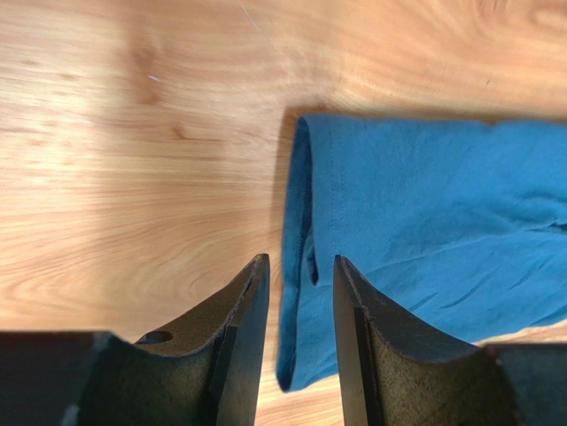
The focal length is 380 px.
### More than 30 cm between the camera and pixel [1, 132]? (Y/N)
N.

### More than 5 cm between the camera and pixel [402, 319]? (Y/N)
Y.

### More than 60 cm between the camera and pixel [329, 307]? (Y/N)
N.

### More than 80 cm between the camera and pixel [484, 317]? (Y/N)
N.

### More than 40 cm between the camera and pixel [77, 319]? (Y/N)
N.

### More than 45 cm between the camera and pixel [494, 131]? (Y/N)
N.

